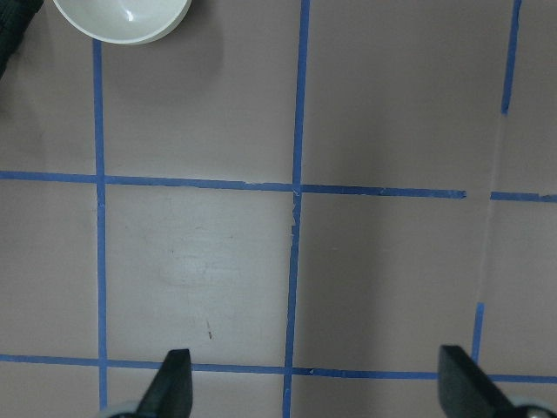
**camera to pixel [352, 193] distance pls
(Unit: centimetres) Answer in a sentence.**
Its depth is about 49.8 centimeters.

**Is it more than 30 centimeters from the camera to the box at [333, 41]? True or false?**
I'd need a view that shows the box, and this one doesn't.

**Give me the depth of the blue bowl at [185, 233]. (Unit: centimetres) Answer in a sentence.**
I'd need a view that shows the blue bowl, and this one doesn't.

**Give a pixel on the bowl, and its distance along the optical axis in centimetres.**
[124, 17], 46.0 centimeters

